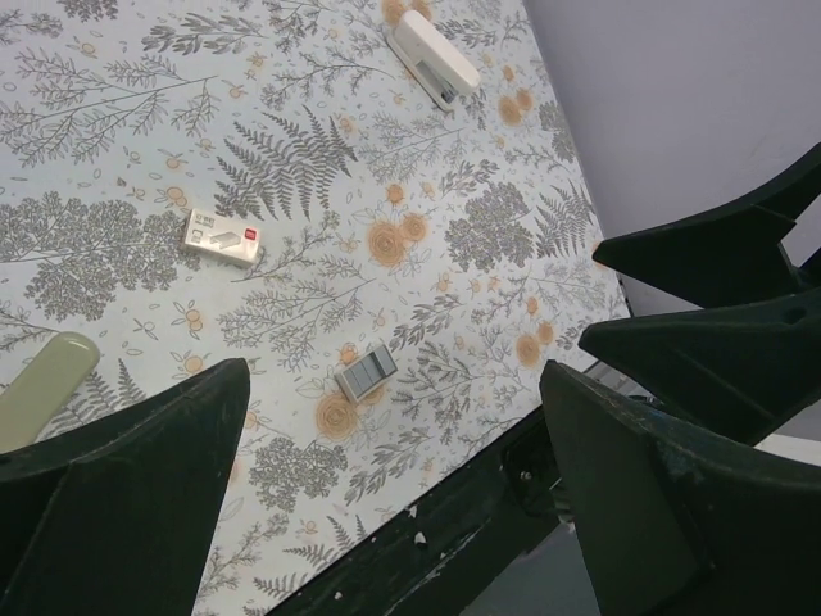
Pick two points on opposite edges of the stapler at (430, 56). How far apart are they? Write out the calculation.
Actual span ≈ 4.9 cm
Endpoints: (412, 73), (448, 42)
Span in pixels = √((448 − 412)² + (73 − 42)²) = 48 px
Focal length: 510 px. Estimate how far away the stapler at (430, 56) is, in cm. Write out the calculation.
Depth = focal length × actual span ÷ span in pixels = 510 × 4.9 ÷ 48 = 52.1 cm
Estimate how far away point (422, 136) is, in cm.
54.3
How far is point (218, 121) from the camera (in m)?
0.41
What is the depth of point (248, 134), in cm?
42.7
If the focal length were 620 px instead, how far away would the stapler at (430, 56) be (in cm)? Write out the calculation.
Depth = focal length × actual span ÷ span in pixels = 620 × 4.9 ÷ 48 = 63.3 cm
